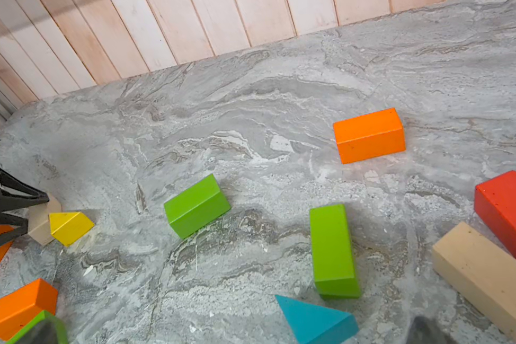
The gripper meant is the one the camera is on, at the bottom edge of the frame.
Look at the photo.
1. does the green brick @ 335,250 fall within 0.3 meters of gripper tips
Yes
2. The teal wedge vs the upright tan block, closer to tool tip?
teal wedge
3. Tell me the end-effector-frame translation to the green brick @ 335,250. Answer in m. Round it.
right by 0.07 / down by 0.10 / forward by 0.14
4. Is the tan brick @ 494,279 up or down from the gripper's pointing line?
down
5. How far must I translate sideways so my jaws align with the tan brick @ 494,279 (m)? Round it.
right by 0.16
